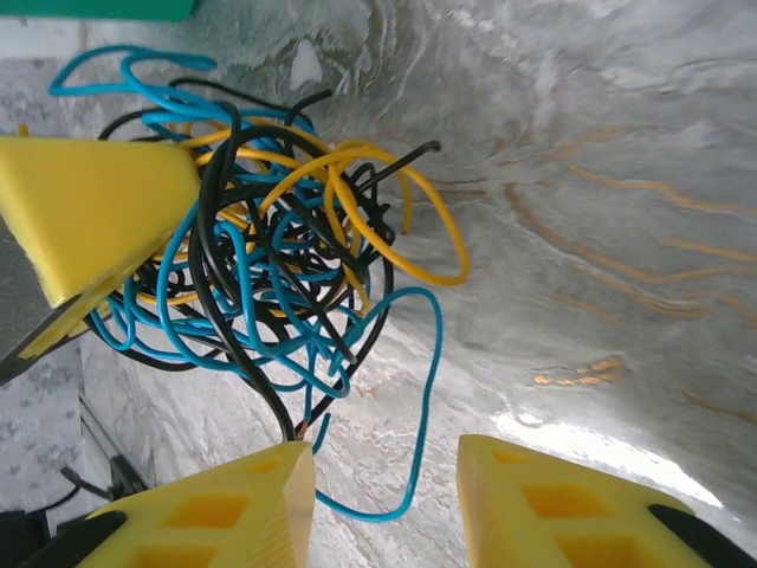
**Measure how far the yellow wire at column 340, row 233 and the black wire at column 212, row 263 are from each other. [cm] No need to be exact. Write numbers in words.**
three centimetres

